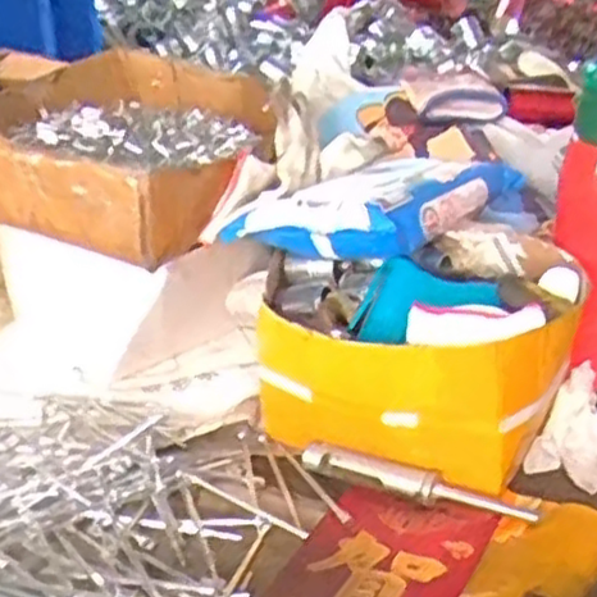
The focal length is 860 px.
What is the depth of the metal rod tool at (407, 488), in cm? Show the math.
Opposite edges: (302, 452), (538, 521)
Physical span across the view ≈ 13.5 cm
Span in the image = √((538 − 302)² + (521 − 452)²) = 246 px
Depth = focal length × physical span ÷ span in the image = 860 × 13.5 ÷ 246 = 47.2 cm
